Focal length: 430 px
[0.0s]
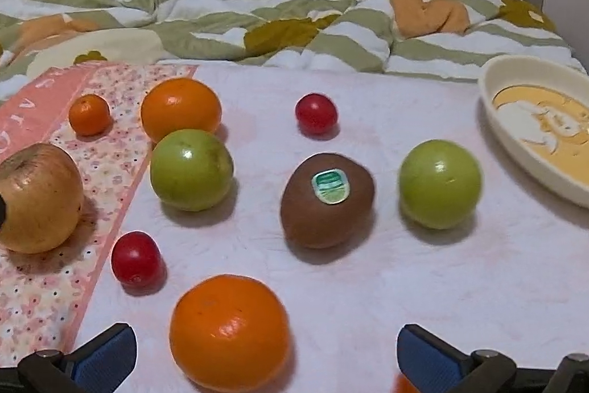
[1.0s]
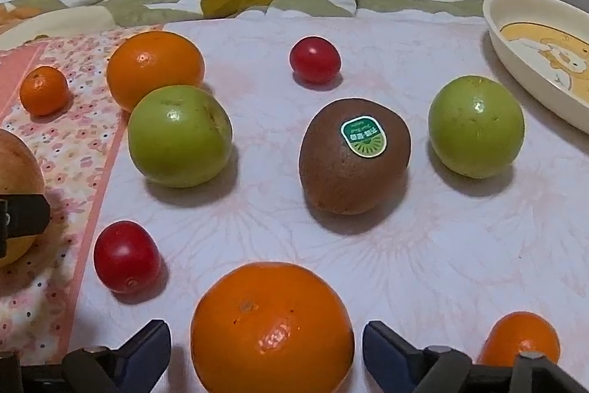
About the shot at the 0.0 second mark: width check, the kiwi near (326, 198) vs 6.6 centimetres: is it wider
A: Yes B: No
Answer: B
